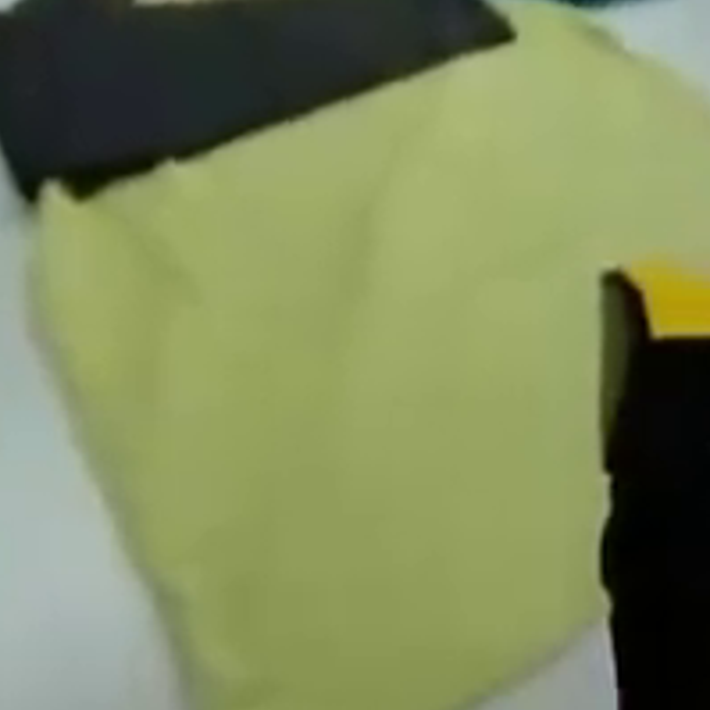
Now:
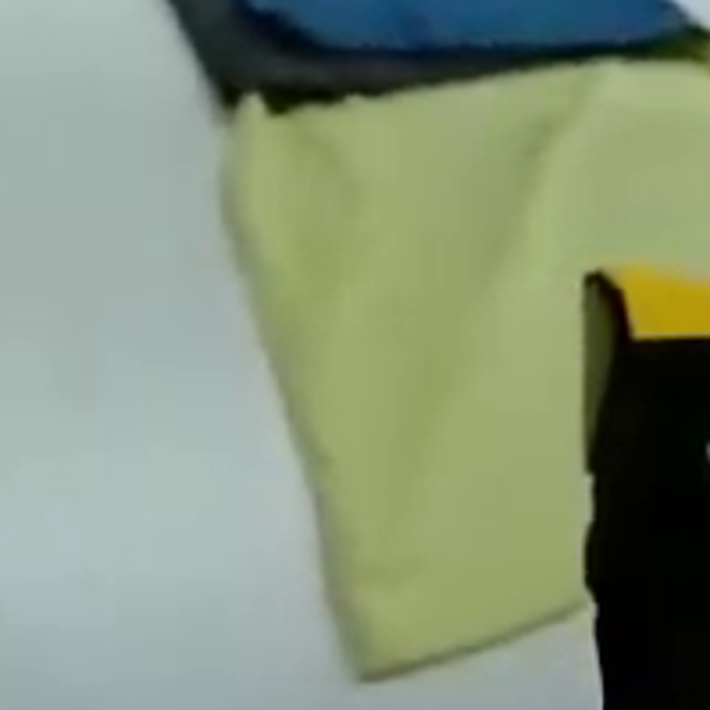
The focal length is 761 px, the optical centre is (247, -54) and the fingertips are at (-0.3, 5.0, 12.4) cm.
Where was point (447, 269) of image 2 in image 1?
[285, 343]
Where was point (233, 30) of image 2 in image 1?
[33, 109]
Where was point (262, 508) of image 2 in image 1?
[111, 647]
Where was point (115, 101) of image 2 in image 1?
out of view
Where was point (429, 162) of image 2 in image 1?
[260, 219]
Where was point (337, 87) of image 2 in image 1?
[147, 154]
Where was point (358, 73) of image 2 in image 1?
[171, 132]
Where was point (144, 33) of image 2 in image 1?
out of view
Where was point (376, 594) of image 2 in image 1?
out of view
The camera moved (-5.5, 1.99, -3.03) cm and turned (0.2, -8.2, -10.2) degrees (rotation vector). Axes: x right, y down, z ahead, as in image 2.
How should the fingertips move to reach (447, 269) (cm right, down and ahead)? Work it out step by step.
Same point in image 1: (285, 343)
Lens distortion: too large to triangulate
Depth by eye ~ 26.8 cm
Right of the camera ~ 7.7 cm
Down from the camera ~ 12.5 cm
From the fingertips = (right, down, depth) - fingertips = (7.7, 12.5, 26.8) - (-0.3, 5.0, 12.4) = (8.0, 7.5, 14.4) cm
Between the fingers? no
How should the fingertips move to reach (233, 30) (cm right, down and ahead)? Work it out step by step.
Same point in image 1: (33, 109)
Lens distortion: too large to triangulate
Depth by eye ~ 38.1 cm
Right of the camera = (x - centre x) * depth / focal length = (233 - 247) * 38.1 / 761 = -0.7 cm
Down from the camera = (y - centre y) * depth / focal length = (30 - (-54)) * 38.1 / 761 = 4.2 cm
From the fingertips = (right, down, depth) - fingertips = (-0.7, 4.2, 38.1) - (-0.3, 5.0, 12.4) = (-0.4, -0.8, 25.7) cm
Between the fingers? no
